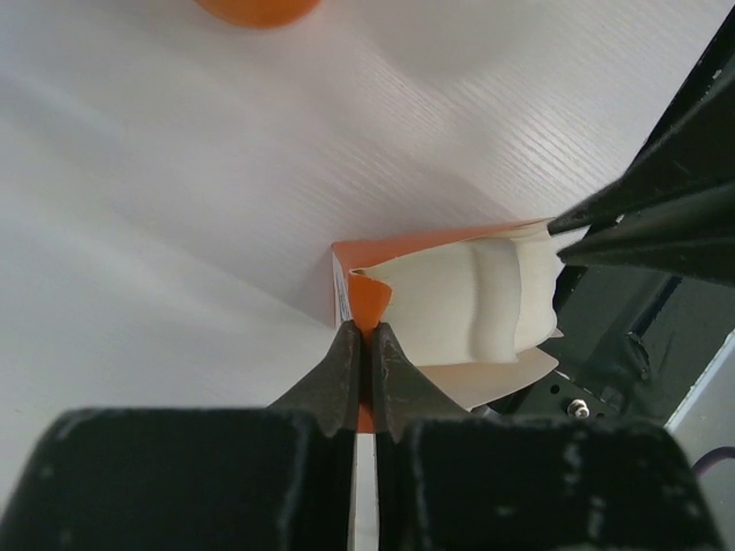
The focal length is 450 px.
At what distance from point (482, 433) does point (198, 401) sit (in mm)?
266

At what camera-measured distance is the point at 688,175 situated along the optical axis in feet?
0.35

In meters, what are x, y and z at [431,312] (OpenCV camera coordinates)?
(0.035, 0.020, 0.267)

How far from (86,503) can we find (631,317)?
0.33 meters

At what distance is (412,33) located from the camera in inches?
9.78

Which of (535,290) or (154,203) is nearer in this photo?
(154,203)

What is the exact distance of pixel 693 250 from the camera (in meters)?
0.11

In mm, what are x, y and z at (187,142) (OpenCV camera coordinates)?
(-100, -74, 242)

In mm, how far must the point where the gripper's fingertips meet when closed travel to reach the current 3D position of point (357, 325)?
10

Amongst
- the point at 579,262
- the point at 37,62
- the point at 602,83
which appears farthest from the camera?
the point at 602,83

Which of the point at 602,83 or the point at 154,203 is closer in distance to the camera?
the point at 154,203

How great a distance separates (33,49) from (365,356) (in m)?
0.24

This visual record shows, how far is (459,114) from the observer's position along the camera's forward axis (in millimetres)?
260

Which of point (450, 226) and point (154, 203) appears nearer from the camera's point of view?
point (154, 203)

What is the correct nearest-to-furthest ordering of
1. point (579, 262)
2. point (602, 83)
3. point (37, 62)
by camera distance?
point (579, 262) < point (37, 62) < point (602, 83)

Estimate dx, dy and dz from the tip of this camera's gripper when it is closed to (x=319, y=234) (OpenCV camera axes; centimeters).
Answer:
(-2.8, -4.3, 11.1)

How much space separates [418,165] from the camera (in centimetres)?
26.1

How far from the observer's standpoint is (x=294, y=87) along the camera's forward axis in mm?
245

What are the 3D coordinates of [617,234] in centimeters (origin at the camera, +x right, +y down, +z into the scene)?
(7.9, -1.4, 14.4)

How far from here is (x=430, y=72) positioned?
253 millimetres

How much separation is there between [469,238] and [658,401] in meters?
0.18

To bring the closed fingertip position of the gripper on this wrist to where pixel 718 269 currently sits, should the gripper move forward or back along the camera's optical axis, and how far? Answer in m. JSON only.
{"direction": "back", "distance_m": 0.040}

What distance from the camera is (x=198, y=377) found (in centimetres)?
26.5

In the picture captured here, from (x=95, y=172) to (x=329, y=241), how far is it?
130 mm

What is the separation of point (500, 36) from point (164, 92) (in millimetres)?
189

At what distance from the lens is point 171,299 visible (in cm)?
25.5

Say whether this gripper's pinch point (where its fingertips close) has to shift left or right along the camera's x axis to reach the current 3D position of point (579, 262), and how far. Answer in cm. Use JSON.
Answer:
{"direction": "right", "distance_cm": 7.5}
